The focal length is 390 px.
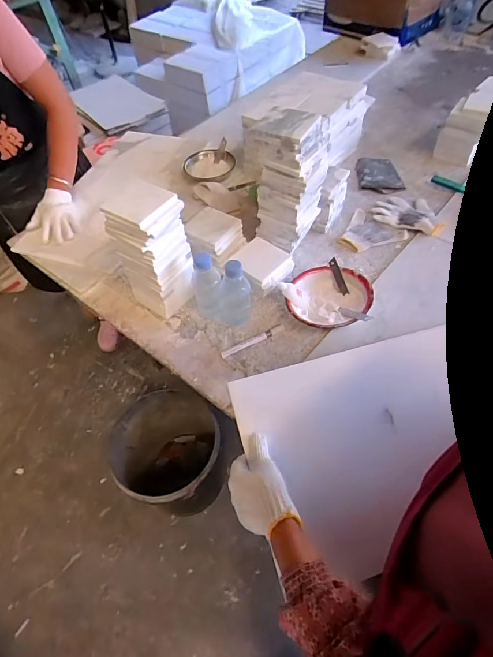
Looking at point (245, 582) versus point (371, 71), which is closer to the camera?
point (245, 582)

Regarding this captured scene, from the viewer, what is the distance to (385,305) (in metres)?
0.855

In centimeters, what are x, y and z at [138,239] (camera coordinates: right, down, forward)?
(-19.7, -16.1, 71.4)

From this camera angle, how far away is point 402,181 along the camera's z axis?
1.113 metres

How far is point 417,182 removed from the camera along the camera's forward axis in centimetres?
111.6

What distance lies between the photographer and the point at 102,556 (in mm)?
1370

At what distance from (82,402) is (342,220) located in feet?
4.361

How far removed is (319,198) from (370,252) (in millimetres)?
185

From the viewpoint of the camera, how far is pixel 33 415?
1.708 metres

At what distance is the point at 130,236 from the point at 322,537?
58.7cm

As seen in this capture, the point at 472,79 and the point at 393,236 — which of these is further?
the point at 472,79

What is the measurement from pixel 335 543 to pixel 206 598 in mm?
966

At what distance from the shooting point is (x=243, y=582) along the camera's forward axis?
129.1 centimetres

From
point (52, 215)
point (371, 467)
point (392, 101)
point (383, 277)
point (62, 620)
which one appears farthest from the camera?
point (392, 101)

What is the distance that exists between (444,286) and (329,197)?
33.3 cm

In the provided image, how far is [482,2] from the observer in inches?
62.90

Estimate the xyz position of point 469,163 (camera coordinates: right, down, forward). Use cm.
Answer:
(63.4, -47.1, 111.8)

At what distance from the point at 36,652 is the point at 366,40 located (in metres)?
2.496

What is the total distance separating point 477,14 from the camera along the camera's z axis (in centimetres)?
162.1

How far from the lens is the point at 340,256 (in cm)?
96.0

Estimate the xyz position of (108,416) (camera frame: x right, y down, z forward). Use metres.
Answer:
(-0.585, 0.372, 1.661)

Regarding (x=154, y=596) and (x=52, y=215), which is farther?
(x=154, y=596)

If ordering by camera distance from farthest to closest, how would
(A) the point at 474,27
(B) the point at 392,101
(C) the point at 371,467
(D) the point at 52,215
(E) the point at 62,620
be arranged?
(A) the point at 474,27 > (B) the point at 392,101 > (E) the point at 62,620 > (D) the point at 52,215 > (C) the point at 371,467
